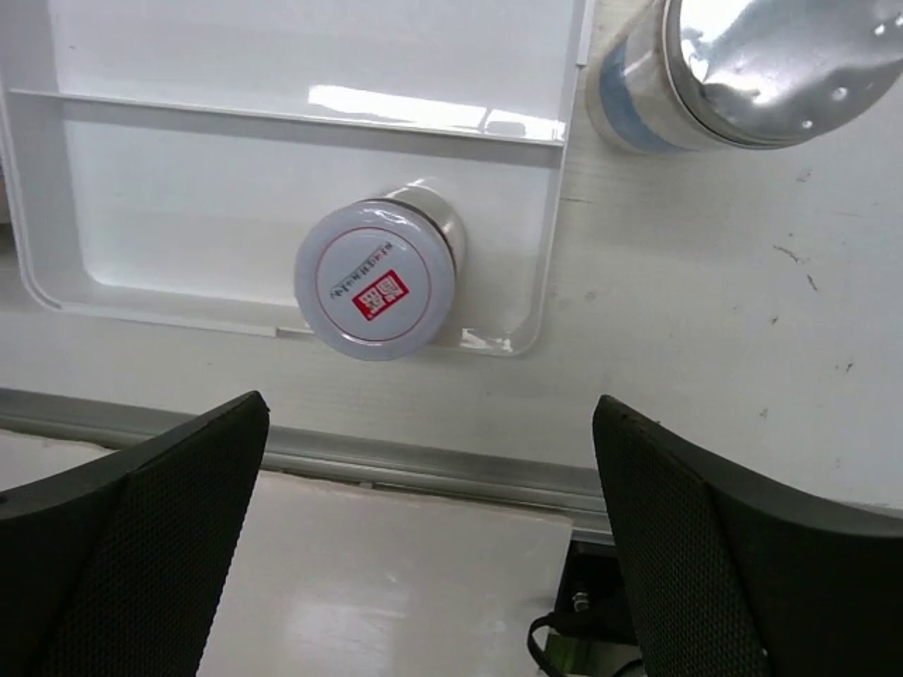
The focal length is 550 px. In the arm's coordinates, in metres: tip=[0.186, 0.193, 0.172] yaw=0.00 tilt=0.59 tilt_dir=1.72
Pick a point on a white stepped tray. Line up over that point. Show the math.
White stepped tray: pixel (184, 134)
Where the gripper would land: (471, 289)
Error right in the image ≈ -0.153 m
Error up in the image ≈ 0.081 m
Image right, in the arm's axes = (cos(yaw), sin(yaw)) = (cos(0.00), sin(0.00)) = (1.000, 0.000)
Image up, in the arm's axes = (-sin(yaw), cos(yaw)) = (0.000, 1.000)
Move = error right × image right + error up × image up = -0.153 × (1.000, 0.000) + 0.081 × (0.000, 1.000) = (-0.153, 0.081) m
Target = tip + move = (0.186, 0.193) + (-0.153, 0.081) = (0.033, 0.274) m
Length of the move = √((-0.153)² + 0.081²) = 0.173 m
Lined up before the move (within 0.02 m)? 0.173 ≥ 0.02, so no
